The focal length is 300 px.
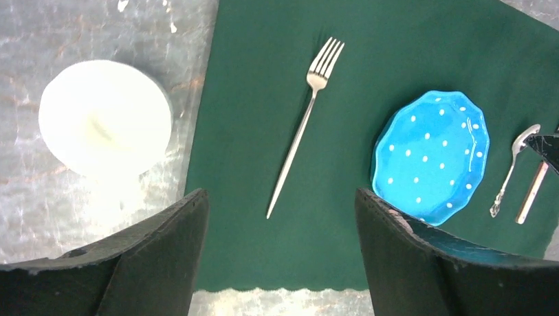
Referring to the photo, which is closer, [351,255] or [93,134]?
[93,134]

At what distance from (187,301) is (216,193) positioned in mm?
230

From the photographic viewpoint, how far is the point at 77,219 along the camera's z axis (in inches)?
12.32

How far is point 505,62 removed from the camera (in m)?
0.429

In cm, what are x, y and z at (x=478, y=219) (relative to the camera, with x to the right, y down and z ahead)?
(33.7, 10.4, 49.2)

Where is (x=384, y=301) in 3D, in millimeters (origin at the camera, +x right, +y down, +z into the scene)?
(36, 49, 100)

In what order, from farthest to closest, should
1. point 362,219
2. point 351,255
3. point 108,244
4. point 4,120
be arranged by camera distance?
point 351,255 > point 4,120 > point 362,219 > point 108,244

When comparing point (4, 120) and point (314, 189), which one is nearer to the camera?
point (4, 120)

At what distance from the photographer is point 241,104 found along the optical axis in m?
0.328

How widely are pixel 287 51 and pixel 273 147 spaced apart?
0.358 ft

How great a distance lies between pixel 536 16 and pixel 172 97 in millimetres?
529

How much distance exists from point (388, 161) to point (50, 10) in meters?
0.398

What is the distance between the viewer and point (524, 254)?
556mm

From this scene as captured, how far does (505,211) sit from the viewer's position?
0.509 m

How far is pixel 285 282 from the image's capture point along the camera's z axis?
405 millimetres

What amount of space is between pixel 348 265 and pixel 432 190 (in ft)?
0.546

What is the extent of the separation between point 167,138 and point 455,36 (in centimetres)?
39.0

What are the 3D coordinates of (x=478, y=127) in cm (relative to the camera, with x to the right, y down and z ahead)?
(28.7, -4.4, 42.0)

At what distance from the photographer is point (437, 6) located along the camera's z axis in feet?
1.226

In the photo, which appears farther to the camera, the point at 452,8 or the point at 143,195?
the point at 452,8

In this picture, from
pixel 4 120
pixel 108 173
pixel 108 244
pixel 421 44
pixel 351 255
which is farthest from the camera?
pixel 351 255

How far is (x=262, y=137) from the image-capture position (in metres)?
0.345

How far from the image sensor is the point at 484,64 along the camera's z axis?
41.8cm
